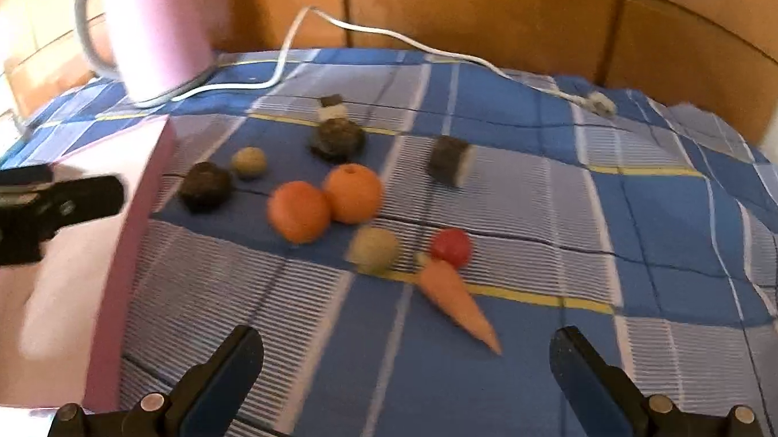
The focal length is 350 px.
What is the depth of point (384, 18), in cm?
45.5
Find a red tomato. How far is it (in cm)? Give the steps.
Position in the image: (450, 247)
Opposite edges: (432, 235), (471, 256)
Size in the image = √((471 − 432)² + (256 − 235)²) = 44 px
Actual size ≈ 2.6 cm
Depth = focal length × actual size / size in the image = 350 × 2.6 / 44 = 20.7 cm
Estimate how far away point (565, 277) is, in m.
0.21
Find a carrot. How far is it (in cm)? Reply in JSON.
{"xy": [460, 302], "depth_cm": 18.1}
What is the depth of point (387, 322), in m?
0.18
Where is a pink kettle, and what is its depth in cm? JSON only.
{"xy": [149, 18], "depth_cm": 30.9}
